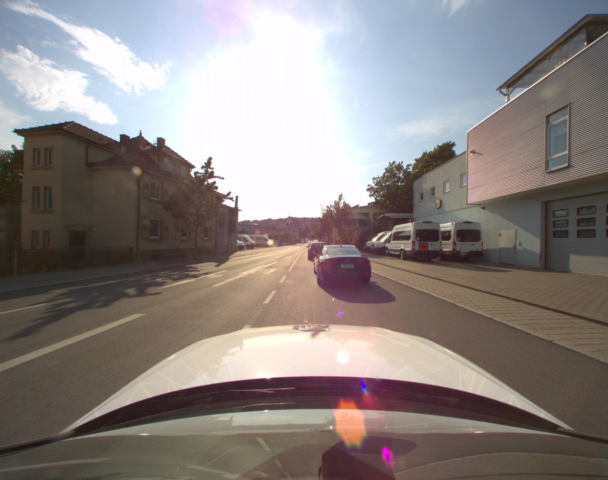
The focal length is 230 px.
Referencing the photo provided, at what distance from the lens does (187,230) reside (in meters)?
20.8

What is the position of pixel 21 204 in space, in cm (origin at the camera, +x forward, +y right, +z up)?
(983, -1240, 146)

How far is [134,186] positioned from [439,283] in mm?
18600

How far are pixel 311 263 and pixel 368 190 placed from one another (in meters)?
20.6

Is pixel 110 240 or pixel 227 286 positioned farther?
pixel 110 240

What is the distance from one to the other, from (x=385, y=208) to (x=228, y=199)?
19.7 meters

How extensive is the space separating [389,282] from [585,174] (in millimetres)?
9178

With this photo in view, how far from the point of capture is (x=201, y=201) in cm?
1922

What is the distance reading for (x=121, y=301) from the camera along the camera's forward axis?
6.11 metres

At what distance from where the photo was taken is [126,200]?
1544cm

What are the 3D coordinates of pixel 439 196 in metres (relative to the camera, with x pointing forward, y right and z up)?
(21.60, 12.46, 3.94)

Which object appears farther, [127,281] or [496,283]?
[127,281]

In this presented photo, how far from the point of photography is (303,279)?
28.8ft

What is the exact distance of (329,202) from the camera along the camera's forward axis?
3039 centimetres

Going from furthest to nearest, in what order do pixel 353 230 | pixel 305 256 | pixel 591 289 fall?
pixel 353 230 → pixel 305 256 → pixel 591 289

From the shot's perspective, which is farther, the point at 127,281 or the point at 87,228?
the point at 87,228

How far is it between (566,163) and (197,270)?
1820 centimetres

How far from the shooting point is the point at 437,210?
71.7ft

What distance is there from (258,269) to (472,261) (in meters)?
14.0

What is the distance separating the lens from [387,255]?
20.4m

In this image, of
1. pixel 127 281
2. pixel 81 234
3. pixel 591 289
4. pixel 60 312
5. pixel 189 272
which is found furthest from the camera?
pixel 81 234

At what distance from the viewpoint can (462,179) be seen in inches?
721

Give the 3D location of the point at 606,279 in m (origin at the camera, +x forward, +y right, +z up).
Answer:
(8.22, 10.80, -1.48)
